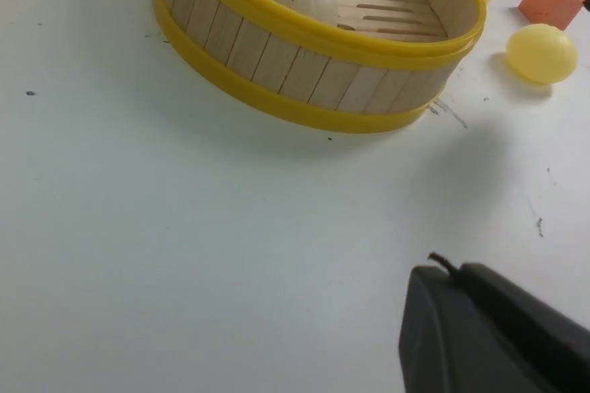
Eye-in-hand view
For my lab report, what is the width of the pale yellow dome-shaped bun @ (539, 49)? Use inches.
2.0in
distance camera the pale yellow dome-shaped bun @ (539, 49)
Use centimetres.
48.0cm
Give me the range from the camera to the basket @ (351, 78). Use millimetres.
353mm
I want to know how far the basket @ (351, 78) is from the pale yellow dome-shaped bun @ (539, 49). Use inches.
8.7in
